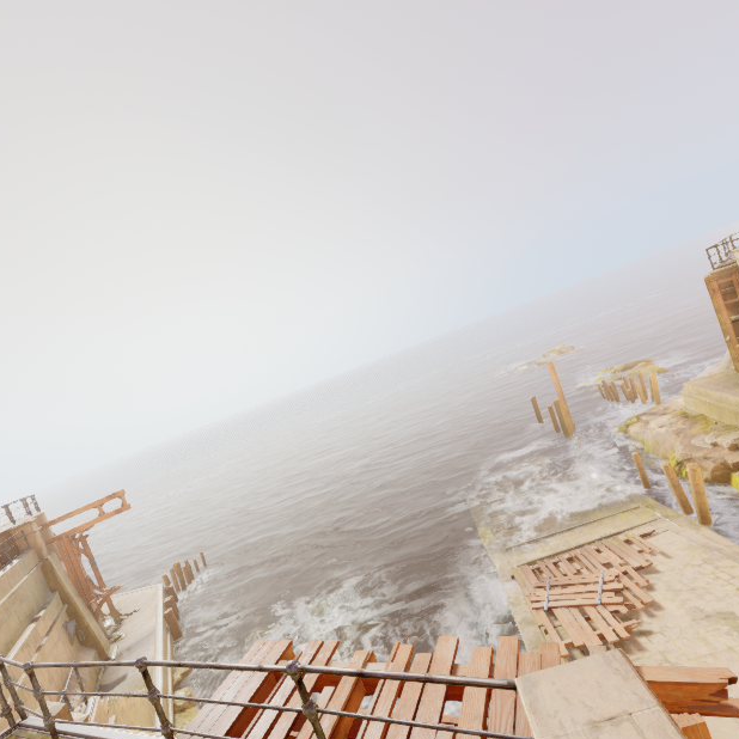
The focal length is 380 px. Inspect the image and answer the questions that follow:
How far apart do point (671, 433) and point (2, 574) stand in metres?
27.7

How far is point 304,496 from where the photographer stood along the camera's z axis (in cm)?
3896

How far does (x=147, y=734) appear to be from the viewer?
13.6 feet

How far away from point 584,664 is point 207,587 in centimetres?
3062

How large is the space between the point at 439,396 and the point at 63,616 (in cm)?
5872

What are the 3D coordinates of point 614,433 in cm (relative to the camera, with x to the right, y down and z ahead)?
(1608, 431, 2500)

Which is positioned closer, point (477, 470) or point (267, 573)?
point (267, 573)

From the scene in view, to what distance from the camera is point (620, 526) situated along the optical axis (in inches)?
582

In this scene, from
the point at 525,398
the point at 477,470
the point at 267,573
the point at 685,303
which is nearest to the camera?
the point at 267,573

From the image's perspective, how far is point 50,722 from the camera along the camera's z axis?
4611 millimetres

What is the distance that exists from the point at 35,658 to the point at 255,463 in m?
62.3

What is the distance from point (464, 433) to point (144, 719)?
3306cm

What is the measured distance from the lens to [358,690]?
3.72 m

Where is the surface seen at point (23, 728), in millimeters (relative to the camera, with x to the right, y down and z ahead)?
(-4647, 4845, 5101)

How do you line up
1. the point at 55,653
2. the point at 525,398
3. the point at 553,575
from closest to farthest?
1. the point at 553,575
2. the point at 55,653
3. the point at 525,398

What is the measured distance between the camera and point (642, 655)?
8.74 metres

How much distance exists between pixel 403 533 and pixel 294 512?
50.1 feet

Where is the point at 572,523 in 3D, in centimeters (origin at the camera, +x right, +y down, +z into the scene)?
(873, 669, 1634)

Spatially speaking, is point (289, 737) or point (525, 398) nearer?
point (289, 737)

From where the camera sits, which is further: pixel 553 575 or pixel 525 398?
pixel 525 398

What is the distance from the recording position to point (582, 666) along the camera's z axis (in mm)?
1845

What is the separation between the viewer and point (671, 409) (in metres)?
21.1

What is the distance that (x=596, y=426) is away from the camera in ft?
93.1
